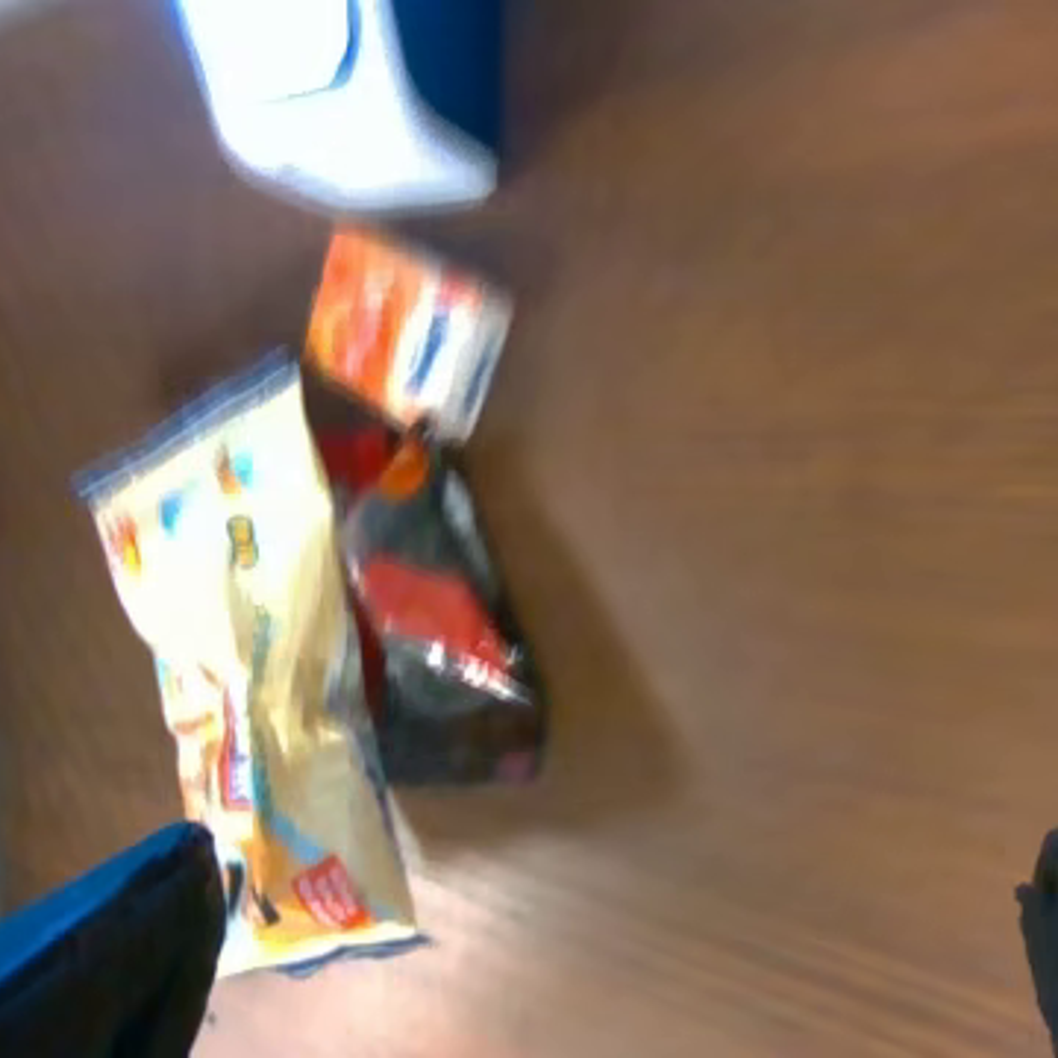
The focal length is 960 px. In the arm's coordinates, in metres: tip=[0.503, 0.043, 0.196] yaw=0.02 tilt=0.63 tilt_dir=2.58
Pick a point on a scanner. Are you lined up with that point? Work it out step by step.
Scanner: pixel (342, 86)
Where the gripper would land if it went straight down: (1004, 592)
Offset right in the picture ≈ -0.188 m
Offset up in the picture ≈ 0.151 m
Picture right, in the arm's axes = (cos(yaw), sin(yaw)) = (cos(0.02), sin(0.02)) = (1.000, 0.020)
Picture up, in the arm's axes = (-sin(yaw), cos(yaw)) = (-0.020, 1.000)
Move = offset right × picture right + offset up × picture up = -0.188 × (1.000, 0.020) + 0.151 × (-0.020, 1.000) = (-0.191, 0.147) m
Goal = tip + move = (0.503, 0.043) + (-0.191, 0.147) = (0.312, 0.190) m
Length of the move = √((-0.191)² + 0.147²) = 0.241 m
Lined up (within 0.02 m)? 0.241 ≥ 0.02, so no
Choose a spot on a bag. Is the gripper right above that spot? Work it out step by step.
Bag: pixel (263, 677)
Where the gripper would land if it went straight down: (1004, 592)
Offset right in the picture ≈ -0.233 m
Offset up in the picture ≈ -0.042 m
Picture right, in the arm's axes = (cos(yaw), sin(yaw)) = (cos(0.02), sin(0.02)) = (1.000, 0.020)
Picture up, in the arm's axes = (-sin(yaw), cos(yaw)) = (-0.020, 1.000)
Move = offset right × picture right + offset up × picture up = -0.233 × (1.000, 0.020) + (-0.042) × (-0.020, 1.000) = (-0.232, -0.047) m
Goal = tip + move = (0.503, 0.043) + (-0.232, -0.047) = (0.271, -0.004) m
Length of the move = √((-0.232)² + (-0.047)²) = 0.237 m
Lined up (within 0.02 m)? 0.237 ≥ 0.02, so no
